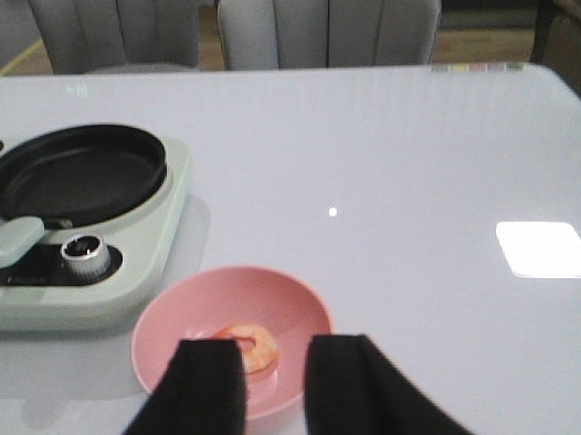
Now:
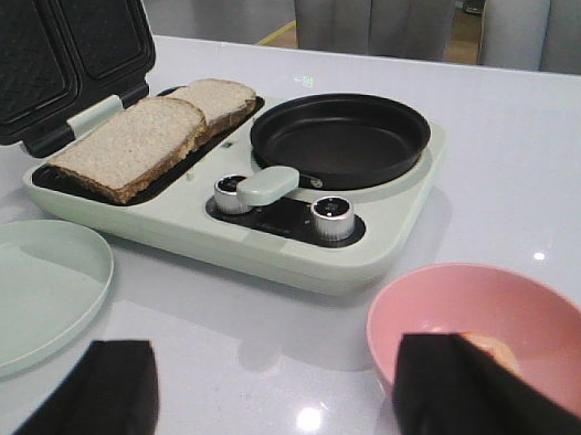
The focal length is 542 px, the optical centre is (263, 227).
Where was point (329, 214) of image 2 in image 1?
[81, 254]
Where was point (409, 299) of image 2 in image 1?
[171, 314]
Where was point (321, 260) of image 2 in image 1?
[83, 299]
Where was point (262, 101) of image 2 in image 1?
[0, 143]
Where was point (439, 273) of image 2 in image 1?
[193, 282]
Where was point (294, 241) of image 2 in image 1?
[52, 288]
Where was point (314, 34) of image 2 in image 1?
[66, 50]
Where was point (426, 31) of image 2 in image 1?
[177, 36]
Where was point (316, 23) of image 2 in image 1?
[65, 39]
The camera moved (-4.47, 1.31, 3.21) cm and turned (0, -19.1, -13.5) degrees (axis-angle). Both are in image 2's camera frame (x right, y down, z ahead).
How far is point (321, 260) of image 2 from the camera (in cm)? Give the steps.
Match in image 1: (83, 299)
Lens distortion: small
Without the rotation = (83, 299) rotated by (0, 19.1, 13.5) degrees = (257, 274)
Disparity in x = 257 − 321 = -64 px
Pixels from centre = 257 − 263 = -6 px
Depth = (focal length × move right − pixels from centre × move ahead) ÷ disparity = (542 × (-4.47) − (-6) × 3.21) ÷ (-64) = (-2422.74 − (-19.26)) ÷ (-64) = -2403.48 ÷ (-64) = 37.6 cm
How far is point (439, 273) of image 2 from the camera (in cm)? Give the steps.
Match in image 1: (193, 282)
Lens distortion: small
Without the rotation = (193, 282) rotated by (0, 19.1, 13.5) degrees = (363, 286)
Disparity in x = 363 − 439 = -76 px
Pixels from centre = 363 − 263 = 100 px
Depth = (focal length × move right − pixels from centre × move ahead) ÷ disparity = (542 × (-4.47) − 100 × 3.21) ÷ (-76) = (-2422.74 − 321) ÷ (-76) = -2743.74 ÷ (-76) = 36.1 cm
